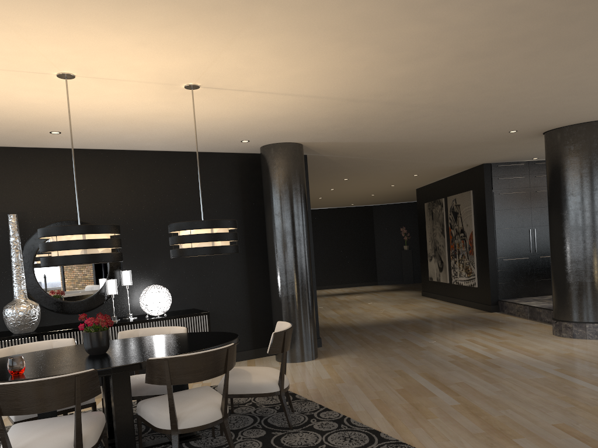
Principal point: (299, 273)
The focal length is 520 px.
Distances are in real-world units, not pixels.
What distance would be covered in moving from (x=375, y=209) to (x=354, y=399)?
13.4 meters

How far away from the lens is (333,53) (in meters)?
3.55

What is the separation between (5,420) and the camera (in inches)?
192

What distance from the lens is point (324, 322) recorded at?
9709 millimetres

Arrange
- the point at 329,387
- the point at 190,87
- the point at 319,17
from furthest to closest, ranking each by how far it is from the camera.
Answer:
the point at 329,387 → the point at 190,87 → the point at 319,17

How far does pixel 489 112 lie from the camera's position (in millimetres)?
5540

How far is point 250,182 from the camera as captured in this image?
6.85 metres

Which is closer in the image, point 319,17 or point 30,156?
point 319,17

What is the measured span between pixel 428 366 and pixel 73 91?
4.42 m

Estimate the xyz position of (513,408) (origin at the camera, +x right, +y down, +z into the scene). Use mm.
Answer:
(1741, 1098, 4181)

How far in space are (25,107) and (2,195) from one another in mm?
1652

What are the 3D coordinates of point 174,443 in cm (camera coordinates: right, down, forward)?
(-79, 108, 328)

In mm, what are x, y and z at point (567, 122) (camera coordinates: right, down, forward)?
(3323, -1862, 6370)

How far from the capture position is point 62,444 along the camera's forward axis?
117 inches

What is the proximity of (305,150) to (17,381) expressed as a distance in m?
4.85

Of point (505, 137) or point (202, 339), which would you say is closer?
point (202, 339)

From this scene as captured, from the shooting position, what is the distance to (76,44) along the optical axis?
122 inches

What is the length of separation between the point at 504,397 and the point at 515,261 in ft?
18.4

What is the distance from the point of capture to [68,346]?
414 cm

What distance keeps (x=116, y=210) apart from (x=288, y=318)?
242 cm

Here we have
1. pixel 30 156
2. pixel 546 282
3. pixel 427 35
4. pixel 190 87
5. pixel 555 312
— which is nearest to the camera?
pixel 427 35

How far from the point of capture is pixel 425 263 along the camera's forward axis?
1281 centimetres

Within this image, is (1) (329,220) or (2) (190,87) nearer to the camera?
(2) (190,87)
